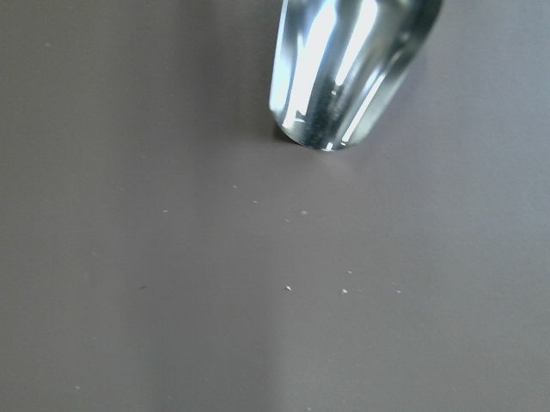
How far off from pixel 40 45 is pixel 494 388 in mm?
416

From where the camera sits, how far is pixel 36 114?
301 millimetres

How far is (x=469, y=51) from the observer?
282mm

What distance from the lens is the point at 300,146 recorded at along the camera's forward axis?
288mm

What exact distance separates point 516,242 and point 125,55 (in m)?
0.314

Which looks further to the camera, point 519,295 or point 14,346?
point 14,346

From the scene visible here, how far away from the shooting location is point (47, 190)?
299 millimetres

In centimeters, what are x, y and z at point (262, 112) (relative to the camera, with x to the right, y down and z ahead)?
(-1.0, -6.7, 29.1)

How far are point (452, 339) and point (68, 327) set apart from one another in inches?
10.98

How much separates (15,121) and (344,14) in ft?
0.837

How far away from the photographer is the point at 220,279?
29.0 centimetres

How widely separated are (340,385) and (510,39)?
0.274 m

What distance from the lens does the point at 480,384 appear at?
0.277 metres

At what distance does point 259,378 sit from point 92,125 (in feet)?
0.735

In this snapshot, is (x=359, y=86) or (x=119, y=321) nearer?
(x=359, y=86)

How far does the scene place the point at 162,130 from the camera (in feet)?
0.967

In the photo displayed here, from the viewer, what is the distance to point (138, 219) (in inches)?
11.59

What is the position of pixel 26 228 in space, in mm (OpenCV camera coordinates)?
(-189, 18, 299)

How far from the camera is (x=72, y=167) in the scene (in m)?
0.298

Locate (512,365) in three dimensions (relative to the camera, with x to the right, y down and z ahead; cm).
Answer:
(16.5, 11.2, 27.6)
